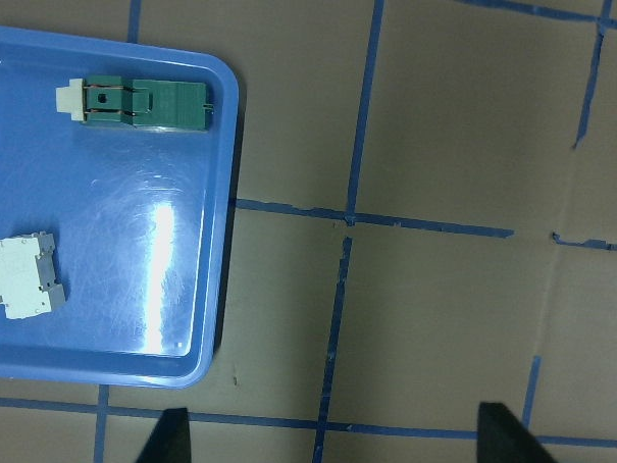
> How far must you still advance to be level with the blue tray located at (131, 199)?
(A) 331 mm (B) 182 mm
A
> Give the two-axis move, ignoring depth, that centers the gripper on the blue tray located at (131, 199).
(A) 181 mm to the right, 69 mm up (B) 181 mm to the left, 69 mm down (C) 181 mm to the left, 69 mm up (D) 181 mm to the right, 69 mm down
C
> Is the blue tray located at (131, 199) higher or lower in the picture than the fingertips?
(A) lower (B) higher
B
